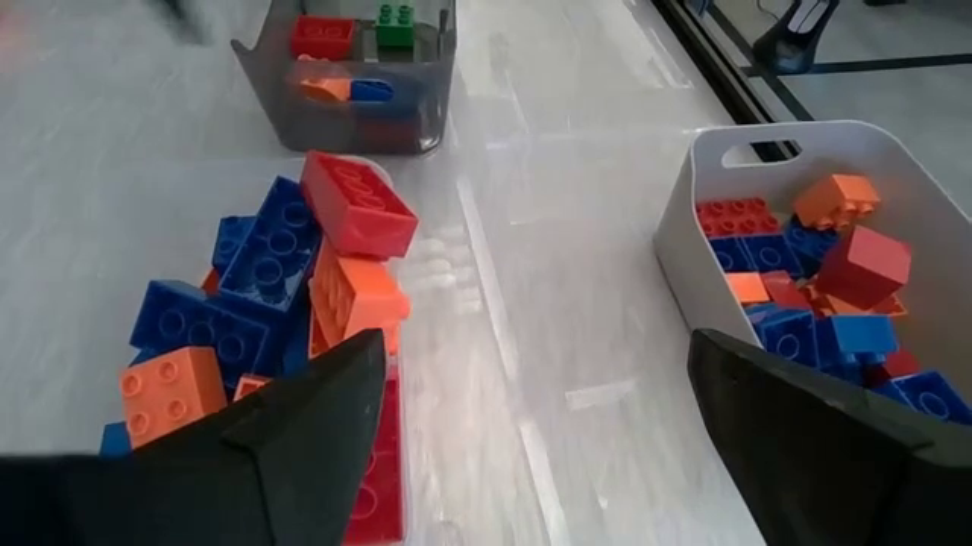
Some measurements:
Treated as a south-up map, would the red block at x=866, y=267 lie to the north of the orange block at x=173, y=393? No.
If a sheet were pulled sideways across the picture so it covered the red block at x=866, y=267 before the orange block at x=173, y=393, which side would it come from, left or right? Right.
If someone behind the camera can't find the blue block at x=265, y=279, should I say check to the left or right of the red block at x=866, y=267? Left.
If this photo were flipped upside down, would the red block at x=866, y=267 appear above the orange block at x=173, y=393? No.
